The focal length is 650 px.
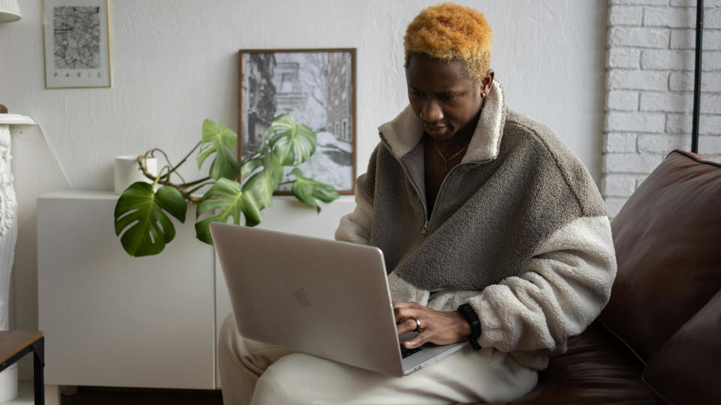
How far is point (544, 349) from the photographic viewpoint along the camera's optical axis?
4.62 feet

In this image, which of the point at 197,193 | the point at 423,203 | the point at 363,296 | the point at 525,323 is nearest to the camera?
the point at 363,296

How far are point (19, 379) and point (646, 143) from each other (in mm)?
2690

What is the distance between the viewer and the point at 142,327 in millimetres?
2430

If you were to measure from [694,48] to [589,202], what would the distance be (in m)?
1.43

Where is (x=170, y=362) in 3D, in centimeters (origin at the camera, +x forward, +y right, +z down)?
(244, -72, 60)

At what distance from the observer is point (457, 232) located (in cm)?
143

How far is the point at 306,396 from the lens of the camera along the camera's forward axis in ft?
3.99

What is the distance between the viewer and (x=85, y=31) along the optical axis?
2.52 meters

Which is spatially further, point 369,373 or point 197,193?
point 197,193

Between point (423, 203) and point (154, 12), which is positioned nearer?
point (423, 203)

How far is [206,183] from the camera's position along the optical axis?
2.38 m

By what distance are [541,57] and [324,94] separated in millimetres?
852

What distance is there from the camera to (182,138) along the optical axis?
2.58m

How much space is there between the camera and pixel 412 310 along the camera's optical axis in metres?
1.27

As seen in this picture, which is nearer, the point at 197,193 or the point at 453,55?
the point at 453,55

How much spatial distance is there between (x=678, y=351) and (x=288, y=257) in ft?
2.22

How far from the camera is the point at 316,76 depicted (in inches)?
98.7

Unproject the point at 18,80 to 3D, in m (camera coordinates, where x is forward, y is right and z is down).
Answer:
(2.57, -1.36, -0.48)

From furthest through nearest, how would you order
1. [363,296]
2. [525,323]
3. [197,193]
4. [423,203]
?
[197,193] > [423,203] > [525,323] > [363,296]

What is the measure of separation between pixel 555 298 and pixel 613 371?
219 mm

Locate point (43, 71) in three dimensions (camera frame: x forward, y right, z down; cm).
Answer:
(256, -125, -52)

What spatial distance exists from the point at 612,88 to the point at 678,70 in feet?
0.80
